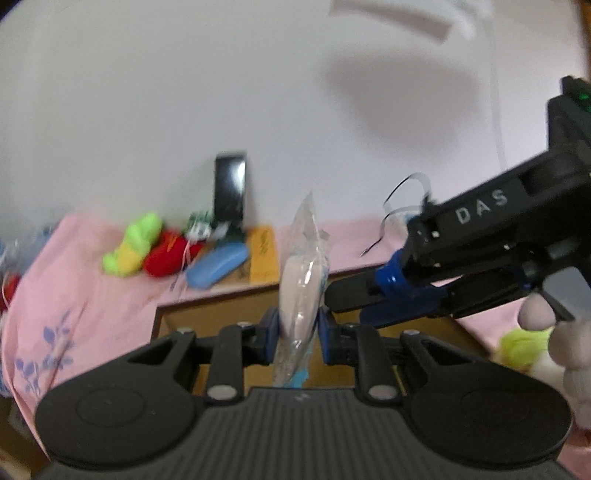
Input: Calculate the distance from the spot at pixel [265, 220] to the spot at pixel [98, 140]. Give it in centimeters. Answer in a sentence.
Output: The Euclidean distance from the spot at pixel [265, 220] to the spot at pixel [98, 140] measures 50 cm.
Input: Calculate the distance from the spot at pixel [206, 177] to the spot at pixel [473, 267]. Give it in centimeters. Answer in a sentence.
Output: The Euclidean distance from the spot at pixel [206, 177] to the spot at pixel [473, 267] measures 63 cm.
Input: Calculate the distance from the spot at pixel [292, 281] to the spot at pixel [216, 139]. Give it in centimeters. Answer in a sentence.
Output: The Euclidean distance from the spot at pixel [292, 281] to the spot at pixel [216, 139] measures 56 cm.
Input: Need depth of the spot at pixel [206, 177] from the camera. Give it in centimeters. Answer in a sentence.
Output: The z-distance from the camera to the spot at pixel [206, 177] is 62 cm.
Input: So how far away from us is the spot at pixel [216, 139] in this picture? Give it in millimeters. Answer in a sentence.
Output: From the viewpoint of this photo, the spot at pixel [216, 139] is 580 mm away.
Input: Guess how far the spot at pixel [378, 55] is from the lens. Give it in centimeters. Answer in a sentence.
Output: Along the camera's viewing axis, the spot at pixel [378, 55] is 53 cm out.
